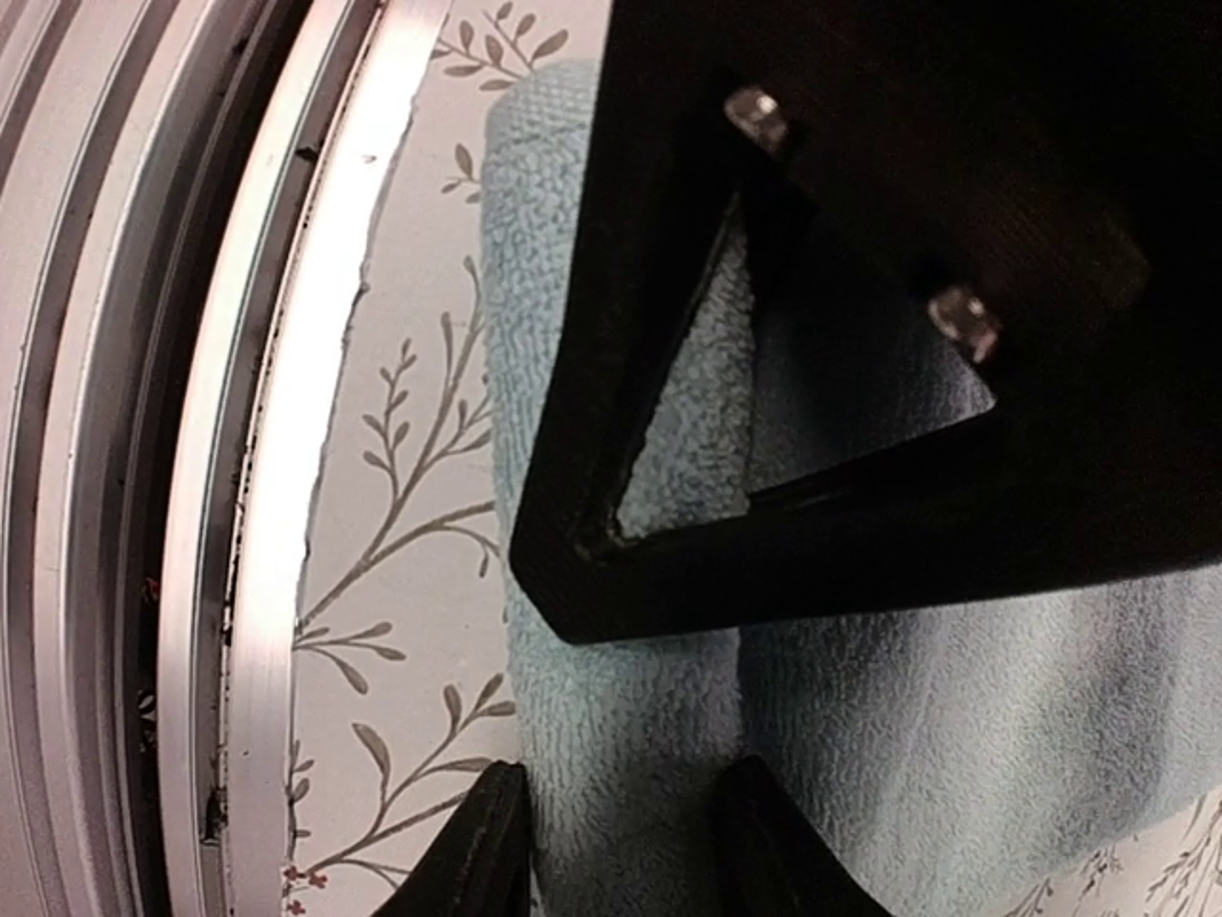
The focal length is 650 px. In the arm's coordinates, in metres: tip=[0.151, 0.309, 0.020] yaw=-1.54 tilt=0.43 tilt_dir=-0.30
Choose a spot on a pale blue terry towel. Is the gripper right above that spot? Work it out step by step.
Pale blue terry towel: pixel (961, 749)
Spot straight below the gripper: (622, 787)
Error right in the image ≈ 0.069 m
Error up in the image ≈ -0.008 m, after correcting for the viewing angle (in raw pixels, the point is above the landing spot)
Image right, in the arm's axes = (cos(yaw), sin(yaw)) = (cos(-1.54), sin(-1.54)) = (0.031, -1.000)
Image up, in the arm's axes = (-sin(yaw), cos(yaw)) = (1.000, 0.031)
Move = error right × image right + error up × image up = 0.069 × (0.031, -1.000) + (-0.008) × (1.000, 0.031) = (-0.006, -0.069) m
New position = tip + move = (0.151, 0.309) + (-0.006, -0.069) = (0.145, 0.240) m
Distance to move = √((-0.006)² + (-0.069)²) = 0.069 m
Lined up (within 0.02 m)? 0.069 ≥ 0.02, so no
